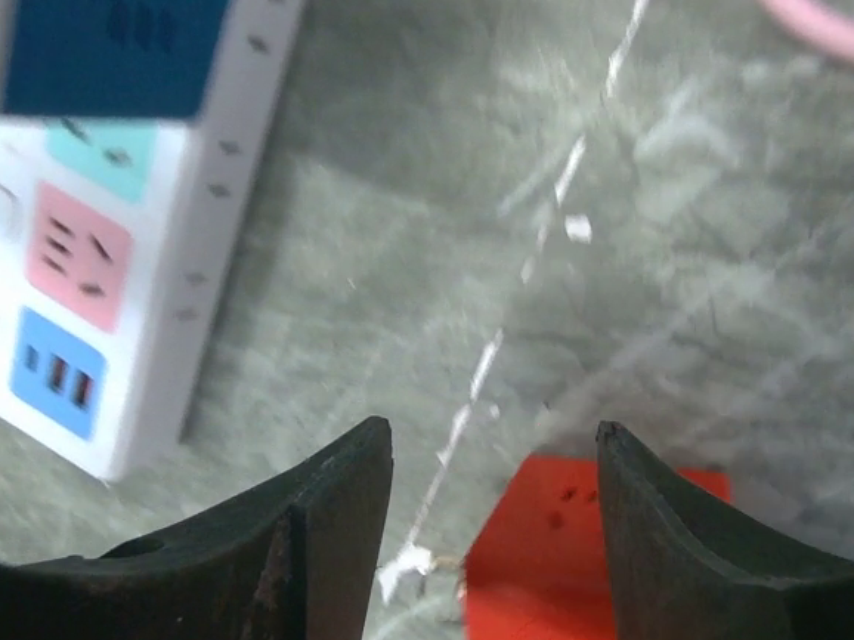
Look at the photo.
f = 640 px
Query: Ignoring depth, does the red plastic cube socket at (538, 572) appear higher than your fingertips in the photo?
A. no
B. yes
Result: A. no
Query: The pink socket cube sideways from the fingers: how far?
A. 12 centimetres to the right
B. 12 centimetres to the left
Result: B. 12 centimetres to the left
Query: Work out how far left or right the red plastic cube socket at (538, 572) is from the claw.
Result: 1 centimetre to the right
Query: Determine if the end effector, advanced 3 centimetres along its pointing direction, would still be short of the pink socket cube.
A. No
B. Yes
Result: B. Yes
